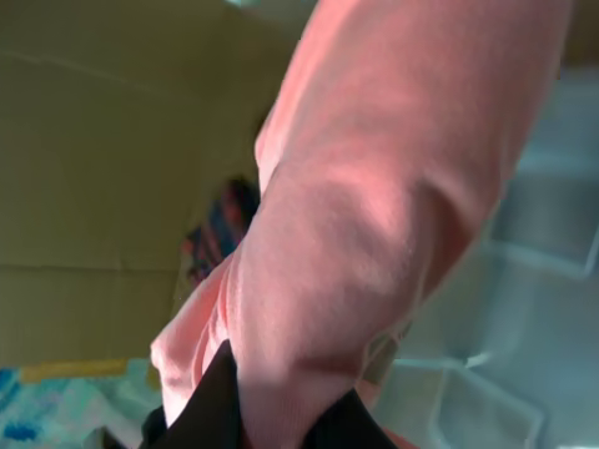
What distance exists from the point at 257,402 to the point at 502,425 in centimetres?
31.3

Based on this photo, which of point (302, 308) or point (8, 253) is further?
point (8, 253)

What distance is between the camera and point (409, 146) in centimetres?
8.4

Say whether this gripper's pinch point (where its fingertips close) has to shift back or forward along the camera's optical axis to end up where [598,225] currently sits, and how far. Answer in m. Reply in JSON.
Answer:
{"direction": "forward", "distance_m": 0.179}

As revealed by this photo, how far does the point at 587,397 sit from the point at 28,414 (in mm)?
955

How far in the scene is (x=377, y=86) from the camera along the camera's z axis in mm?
92

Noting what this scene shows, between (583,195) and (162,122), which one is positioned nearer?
(583,195)

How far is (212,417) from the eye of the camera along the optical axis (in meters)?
0.06

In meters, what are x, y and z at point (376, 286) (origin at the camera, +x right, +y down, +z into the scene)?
(0.014, 0.011, 0.074)

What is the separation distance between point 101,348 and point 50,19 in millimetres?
648

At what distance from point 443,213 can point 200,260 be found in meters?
0.65

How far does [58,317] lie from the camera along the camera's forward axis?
0.79m

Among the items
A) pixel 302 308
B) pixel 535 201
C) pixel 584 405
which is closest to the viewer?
pixel 302 308

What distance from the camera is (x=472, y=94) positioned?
8.7cm

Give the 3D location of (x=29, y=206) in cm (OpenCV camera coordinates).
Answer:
(-49.7, -3.3, 71.4)

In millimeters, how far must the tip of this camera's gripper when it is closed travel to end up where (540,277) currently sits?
271

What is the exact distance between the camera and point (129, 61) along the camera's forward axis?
74.2 centimetres

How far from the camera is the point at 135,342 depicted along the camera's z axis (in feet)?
2.89

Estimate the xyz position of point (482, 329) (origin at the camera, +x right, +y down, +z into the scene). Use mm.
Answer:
(146, 84, 331)

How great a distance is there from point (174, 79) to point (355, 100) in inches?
30.97

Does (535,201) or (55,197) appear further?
(55,197)

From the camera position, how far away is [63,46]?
68.5 centimetres

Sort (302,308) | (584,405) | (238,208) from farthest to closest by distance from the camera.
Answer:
(238,208) → (584,405) → (302,308)

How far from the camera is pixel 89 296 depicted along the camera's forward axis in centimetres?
80.6

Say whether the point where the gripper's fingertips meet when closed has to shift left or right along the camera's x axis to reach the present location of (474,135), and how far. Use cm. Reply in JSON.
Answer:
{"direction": "right", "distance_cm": 4.2}

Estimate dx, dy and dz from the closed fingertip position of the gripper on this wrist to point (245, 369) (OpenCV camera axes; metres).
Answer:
(-0.004, -0.009, -0.024)

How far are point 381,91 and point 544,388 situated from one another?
287 millimetres
